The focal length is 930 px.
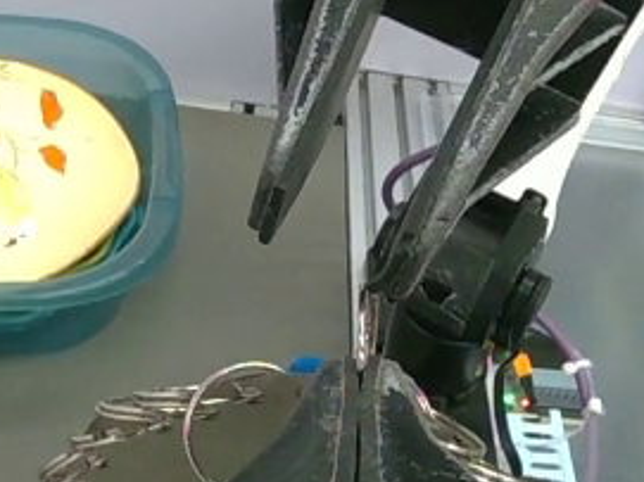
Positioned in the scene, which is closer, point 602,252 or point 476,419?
point 476,419

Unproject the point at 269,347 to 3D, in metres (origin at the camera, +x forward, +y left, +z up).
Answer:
(0.568, 0.032, -0.065)

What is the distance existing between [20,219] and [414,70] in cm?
37.5

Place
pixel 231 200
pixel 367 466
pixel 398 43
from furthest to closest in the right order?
pixel 398 43
pixel 231 200
pixel 367 466

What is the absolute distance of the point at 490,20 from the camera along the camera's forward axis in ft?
0.65

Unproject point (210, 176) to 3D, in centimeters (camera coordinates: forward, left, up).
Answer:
(67.0, 7.9, 4.6)

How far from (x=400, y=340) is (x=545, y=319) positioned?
0.503ft

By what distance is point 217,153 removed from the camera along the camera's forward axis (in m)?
0.69

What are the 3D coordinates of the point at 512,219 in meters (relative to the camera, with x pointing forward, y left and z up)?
(0.450, -0.093, 0.010)

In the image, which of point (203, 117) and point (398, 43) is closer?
point (203, 117)

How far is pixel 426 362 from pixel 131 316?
18.6 cm

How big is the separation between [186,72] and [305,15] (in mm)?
602

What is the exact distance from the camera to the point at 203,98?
787mm

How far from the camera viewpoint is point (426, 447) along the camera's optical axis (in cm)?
10.3

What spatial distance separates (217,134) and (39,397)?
0.26m

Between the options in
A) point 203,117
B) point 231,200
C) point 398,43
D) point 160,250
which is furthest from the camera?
point 398,43

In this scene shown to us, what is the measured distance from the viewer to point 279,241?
0.64 m

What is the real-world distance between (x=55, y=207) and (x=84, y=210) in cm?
1.9

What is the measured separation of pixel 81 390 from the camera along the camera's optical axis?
0.52 m

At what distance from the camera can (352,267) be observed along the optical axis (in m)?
0.63

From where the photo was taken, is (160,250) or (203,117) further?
(203,117)

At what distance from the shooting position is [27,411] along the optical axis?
0.51 meters

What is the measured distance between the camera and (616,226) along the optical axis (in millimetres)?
700
